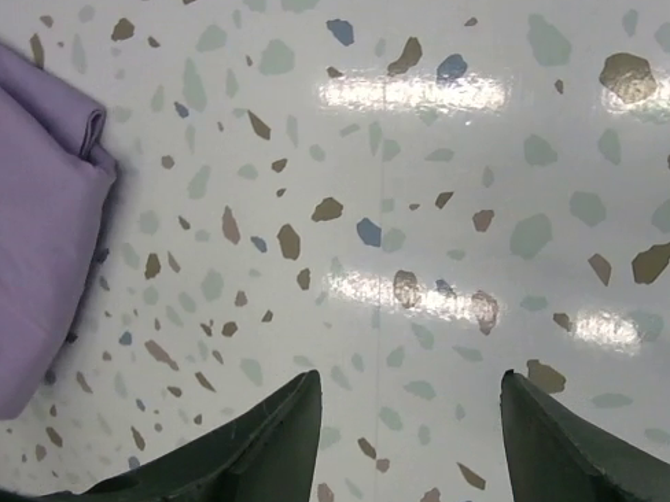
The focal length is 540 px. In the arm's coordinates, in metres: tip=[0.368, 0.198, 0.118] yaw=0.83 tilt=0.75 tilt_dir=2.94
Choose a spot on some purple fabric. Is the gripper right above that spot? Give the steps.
Purple fabric: pixel (39, 172)
Going straight down, the gripper lands at: (514, 304)
Offset right in the picture: about -0.298 m
Offset up in the picture: about 0.058 m
Picture right, in the arm's axes = (cos(yaw), sin(yaw)) = (cos(0.83), sin(0.83)) = (0.675, 0.738)
Picture up, in the arm's axes = (-sin(yaw), cos(yaw)) = (-0.738, 0.675)
Move = offset right * picture right + offset up * picture up = -0.298 * (0.675, 0.738) + 0.058 * (-0.738, 0.675) = (-0.244, -0.181) m
New position = tip + move = (0.368, 0.198) + (-0.244, -0.181) = (0.124, 0.017) m
Distance to move = sqrt((-0.244)^2 + (-0.181)^2) = 0.304 m
Lined up (within 0.02 m)? 0.304 >= 0.02, so no
